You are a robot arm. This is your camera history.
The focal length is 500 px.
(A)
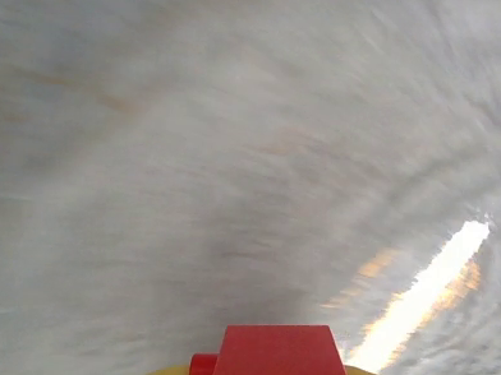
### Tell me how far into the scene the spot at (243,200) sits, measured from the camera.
0.152 meters.

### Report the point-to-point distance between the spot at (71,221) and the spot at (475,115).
0.127 meters.

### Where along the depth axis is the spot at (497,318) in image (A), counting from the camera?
0.153 meters.

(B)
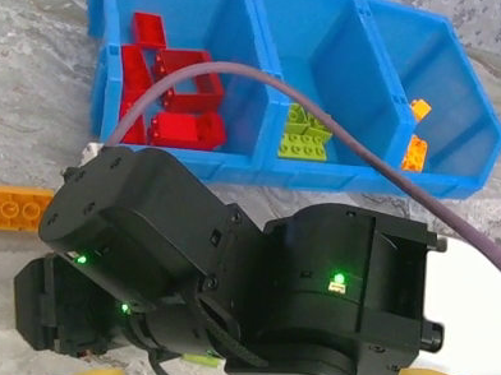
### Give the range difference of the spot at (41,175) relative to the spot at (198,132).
-0.070 meters.

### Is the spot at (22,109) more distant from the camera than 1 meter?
No.

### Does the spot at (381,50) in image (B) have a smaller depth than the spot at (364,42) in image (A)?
No.

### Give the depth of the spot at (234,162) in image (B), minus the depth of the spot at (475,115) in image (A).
0.319 meters.

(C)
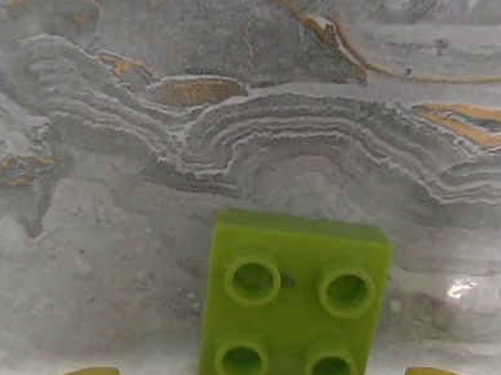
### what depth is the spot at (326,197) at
0.094 meters.

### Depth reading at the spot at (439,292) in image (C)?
0.098 meters.

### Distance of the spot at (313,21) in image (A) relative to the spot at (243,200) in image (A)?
0.059 meters.

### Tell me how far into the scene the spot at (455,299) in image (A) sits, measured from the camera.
0.153 meters.

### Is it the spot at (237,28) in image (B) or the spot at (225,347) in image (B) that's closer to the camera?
The spot at (225,347) in image (B).

